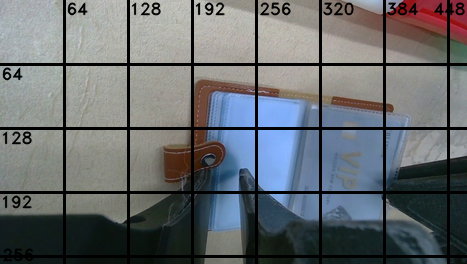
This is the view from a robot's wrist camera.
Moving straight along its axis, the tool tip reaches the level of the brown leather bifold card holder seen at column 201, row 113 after 27 millimetres.
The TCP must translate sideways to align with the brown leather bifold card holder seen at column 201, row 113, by 14 millimetres to the left.
